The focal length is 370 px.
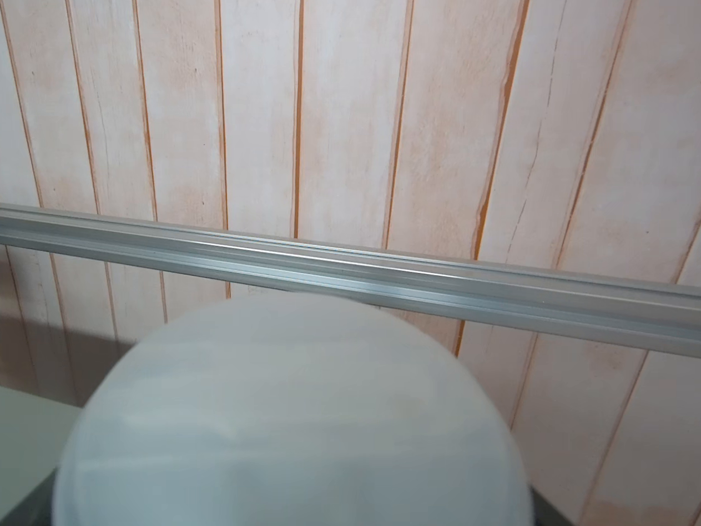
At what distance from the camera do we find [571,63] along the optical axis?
0.250m

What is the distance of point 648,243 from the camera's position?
28.2cm

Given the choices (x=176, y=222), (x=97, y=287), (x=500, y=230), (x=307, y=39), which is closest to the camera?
(x=307, y=39)

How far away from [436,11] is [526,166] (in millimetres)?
112

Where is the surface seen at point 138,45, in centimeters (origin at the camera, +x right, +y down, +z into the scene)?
(-17.6, -17.0, 27.4)

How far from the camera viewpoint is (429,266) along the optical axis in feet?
0.927

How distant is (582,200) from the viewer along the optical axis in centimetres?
27.8

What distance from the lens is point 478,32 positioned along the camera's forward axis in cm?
24.9

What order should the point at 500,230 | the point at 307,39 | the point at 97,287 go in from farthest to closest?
the point at 97,287, the point at 500,230, the point at 307,39

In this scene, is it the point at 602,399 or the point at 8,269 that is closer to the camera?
the point at 602,399

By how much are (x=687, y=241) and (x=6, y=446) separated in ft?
1.281

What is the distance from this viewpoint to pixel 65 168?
1.052 feet

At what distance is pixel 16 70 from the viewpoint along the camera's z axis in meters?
0.290

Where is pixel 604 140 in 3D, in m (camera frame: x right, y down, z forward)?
(0.153, -0.072, 0.263)

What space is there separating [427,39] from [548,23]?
68mm

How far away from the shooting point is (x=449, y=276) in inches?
10.78

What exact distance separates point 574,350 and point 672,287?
0.069 m

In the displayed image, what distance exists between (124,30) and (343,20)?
0.183 m

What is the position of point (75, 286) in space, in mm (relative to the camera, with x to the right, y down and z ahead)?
(-309, 26, 369)

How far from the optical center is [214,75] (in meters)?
0.277

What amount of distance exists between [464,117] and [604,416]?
0.240m

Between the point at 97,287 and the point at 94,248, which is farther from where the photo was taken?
the point at 97,287
